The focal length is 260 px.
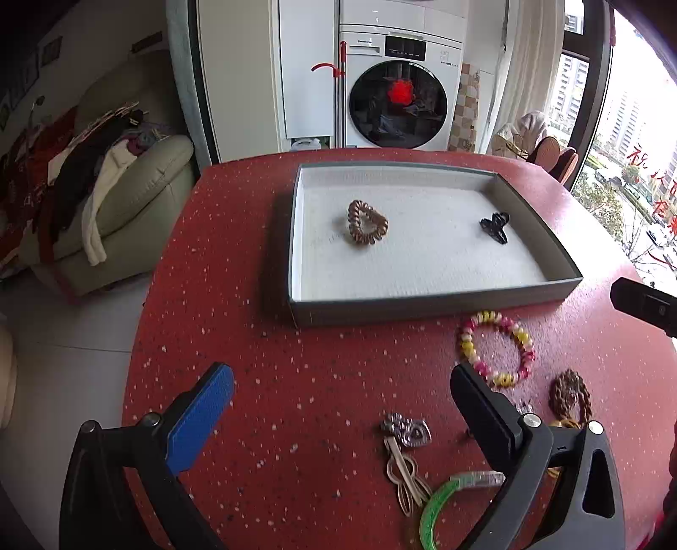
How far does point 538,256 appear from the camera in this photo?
0.809ft

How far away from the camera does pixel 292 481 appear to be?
0.127 metres

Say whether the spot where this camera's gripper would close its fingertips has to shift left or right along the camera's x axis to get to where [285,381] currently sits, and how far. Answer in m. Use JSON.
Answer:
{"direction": "left", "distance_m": 0.038}

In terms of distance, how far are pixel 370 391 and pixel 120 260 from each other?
103.1 cm

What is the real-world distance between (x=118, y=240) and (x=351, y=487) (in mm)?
1005

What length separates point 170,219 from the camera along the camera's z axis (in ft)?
2.393

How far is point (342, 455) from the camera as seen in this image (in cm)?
13.8

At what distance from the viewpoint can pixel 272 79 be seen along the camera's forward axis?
2.201 ft

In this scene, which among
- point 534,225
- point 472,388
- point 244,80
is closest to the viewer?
point 472,388

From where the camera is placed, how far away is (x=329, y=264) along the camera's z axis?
0.763 feet

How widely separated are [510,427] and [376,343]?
0.132 m

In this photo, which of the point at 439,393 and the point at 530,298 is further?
the point at 530,298

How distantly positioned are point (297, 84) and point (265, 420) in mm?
1301

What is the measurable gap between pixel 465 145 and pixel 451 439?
154.9 centimetres

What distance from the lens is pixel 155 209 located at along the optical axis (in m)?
0.665

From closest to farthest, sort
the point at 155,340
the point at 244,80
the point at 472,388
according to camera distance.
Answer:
the point at 472,388, the point at 155,340, the point at 244,80

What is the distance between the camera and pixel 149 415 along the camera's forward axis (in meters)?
0.062

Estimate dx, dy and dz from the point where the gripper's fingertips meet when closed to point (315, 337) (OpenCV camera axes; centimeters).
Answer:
(-1.9, 0.1, 6.1)

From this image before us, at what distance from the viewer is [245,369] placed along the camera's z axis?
0.175 m

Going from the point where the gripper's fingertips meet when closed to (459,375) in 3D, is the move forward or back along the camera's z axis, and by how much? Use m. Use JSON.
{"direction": "back", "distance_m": 0.034}

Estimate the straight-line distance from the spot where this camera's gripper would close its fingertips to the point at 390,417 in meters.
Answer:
0.057

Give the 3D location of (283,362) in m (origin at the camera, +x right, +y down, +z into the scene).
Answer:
(-0.041, 0.052, 0.179)

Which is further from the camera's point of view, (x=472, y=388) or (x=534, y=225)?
(x=534, y=225)

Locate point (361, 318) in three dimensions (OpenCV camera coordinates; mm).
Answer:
(15, 21, 187)

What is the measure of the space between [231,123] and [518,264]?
1.014m

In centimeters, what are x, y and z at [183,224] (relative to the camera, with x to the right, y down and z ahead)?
(-20.4, -8.3, 28.4)

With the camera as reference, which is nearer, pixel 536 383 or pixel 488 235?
pixel 536 383
